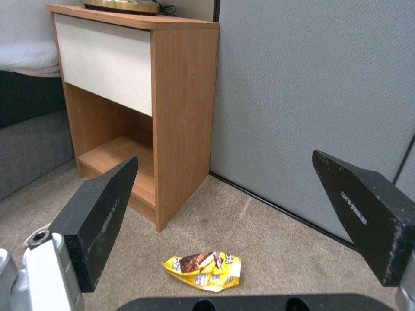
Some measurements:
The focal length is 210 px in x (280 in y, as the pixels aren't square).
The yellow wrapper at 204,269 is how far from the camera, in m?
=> Roughly 0.507 meters.
